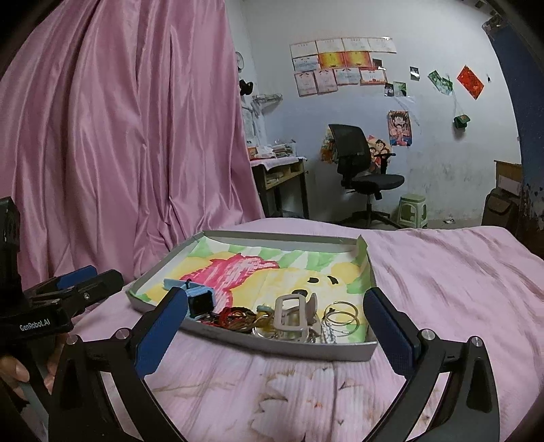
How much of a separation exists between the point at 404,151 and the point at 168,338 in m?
2.229

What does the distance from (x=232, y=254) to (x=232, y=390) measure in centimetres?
29.1

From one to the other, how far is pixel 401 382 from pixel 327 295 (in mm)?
170

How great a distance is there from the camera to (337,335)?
0.703 ft

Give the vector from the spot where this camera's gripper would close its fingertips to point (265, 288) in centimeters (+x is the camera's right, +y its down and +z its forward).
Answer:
(-1.4, 5.4, 18.1)

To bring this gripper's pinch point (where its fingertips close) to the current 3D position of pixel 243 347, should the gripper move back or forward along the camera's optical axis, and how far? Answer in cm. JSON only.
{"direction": "forward", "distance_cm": 7.7}

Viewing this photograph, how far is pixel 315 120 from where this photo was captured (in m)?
1.873

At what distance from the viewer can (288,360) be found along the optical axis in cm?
18.9

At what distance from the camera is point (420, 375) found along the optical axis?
42mm

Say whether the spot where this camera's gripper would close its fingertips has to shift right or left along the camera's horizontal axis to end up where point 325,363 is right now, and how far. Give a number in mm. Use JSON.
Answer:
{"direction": "right", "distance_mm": 53}

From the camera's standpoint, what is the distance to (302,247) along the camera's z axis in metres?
0.415

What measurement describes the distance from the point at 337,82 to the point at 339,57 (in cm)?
31.2

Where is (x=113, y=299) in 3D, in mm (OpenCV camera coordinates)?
(-289, 127, 278)

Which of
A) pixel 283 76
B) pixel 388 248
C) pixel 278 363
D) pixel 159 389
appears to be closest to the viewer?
pixel 159 389

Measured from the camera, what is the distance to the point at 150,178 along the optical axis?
0.774 m

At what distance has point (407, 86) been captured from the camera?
139.3 cm

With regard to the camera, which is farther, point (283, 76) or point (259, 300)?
point (283, 76)

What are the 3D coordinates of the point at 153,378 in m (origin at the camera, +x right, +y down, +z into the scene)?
(-0.122, 0.151, 0.144)

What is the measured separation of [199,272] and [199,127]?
919 mm

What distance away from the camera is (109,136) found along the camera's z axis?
462 mm

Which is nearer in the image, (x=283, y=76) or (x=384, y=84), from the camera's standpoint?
(x=384, y=84)

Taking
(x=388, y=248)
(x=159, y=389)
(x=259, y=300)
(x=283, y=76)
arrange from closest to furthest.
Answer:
(x=159, y=389) < (x=259, y=300) < (x=388, y=248) < (x=283, y=76)

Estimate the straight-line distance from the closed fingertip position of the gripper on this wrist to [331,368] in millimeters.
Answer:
126

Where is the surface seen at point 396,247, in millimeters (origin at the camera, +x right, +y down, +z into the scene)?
(279, 40, 412)

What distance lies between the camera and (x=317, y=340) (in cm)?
20.8

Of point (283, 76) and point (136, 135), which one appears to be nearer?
point (136, 135)

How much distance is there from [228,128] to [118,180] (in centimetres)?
71.0
